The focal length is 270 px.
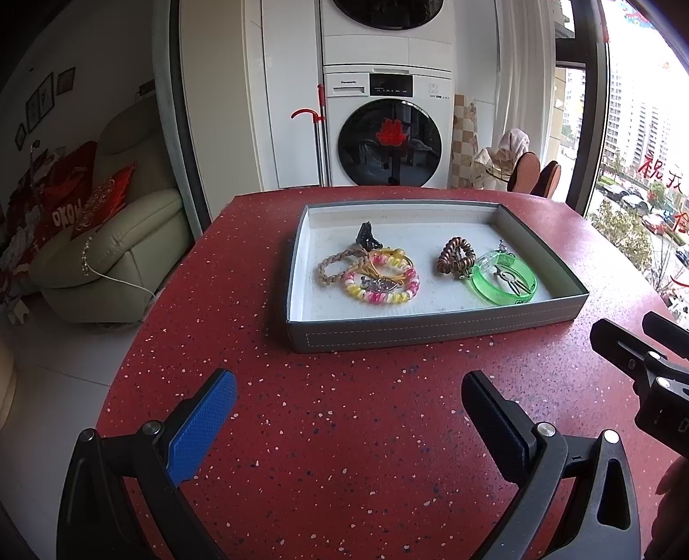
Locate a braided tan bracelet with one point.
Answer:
(334, 267)

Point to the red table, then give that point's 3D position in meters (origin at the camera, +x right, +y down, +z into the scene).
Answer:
[344, 431], at (0.000, 0.098, 0.156)

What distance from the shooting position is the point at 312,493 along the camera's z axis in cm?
12.3

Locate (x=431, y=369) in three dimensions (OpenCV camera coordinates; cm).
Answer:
(6.7, 6.8, 19.0)

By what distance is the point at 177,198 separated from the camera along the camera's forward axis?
0.974 metres

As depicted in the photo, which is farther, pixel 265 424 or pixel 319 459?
pixel 265 424

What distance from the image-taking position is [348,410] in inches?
6.62

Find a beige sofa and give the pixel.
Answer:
(118,238)

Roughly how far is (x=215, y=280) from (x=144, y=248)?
777mm

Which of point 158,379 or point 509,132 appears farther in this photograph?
point 509,132

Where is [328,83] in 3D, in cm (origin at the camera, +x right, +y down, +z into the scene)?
(-7.5, -88.1, 97.1)

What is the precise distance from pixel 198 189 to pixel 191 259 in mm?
835

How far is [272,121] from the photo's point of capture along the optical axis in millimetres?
1095

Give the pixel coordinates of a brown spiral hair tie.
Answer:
(455,254)

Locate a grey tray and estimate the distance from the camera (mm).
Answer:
[432, 331], 197 mm

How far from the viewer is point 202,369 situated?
19.8cm

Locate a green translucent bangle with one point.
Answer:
(504, 281)

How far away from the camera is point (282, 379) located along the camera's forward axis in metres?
0.190

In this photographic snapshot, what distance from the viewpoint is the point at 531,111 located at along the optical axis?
2.694 ft

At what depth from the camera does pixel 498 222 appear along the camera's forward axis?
1.182 ft

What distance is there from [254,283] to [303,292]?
0.065 meters

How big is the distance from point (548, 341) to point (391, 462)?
18.3cm

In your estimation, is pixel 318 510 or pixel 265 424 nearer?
pixel 318 510
